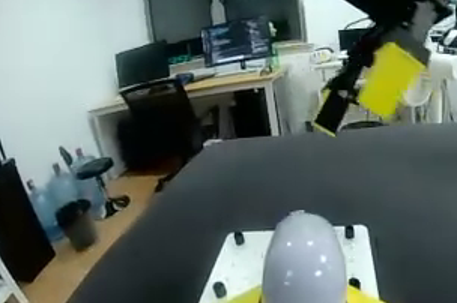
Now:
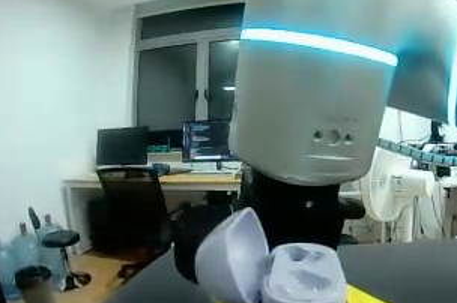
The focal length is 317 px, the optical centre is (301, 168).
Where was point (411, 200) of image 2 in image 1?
[439, 84]
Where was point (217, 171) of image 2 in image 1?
[241, 71]
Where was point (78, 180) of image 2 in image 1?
[104, 107]
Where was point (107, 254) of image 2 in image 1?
[142, 171]
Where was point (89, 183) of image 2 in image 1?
[115, 107]
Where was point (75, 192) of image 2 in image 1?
[103, 119]
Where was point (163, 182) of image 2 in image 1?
[188, 90]
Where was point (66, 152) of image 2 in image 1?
[87, 83]
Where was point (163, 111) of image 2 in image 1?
[178, 21]
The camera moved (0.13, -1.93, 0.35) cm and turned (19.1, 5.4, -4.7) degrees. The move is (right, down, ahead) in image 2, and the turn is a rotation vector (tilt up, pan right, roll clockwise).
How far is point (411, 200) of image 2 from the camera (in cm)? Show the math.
Same point in image 1: (439, 84)
Lens distortion: too large to triangulate
Depth by eye ≈ 118.9 cm
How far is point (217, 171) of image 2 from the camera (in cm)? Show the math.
Same point in image 1: (241, 71)
Lens distortion: too large to triangulate
Depth by eye ≈ 239.2 cm
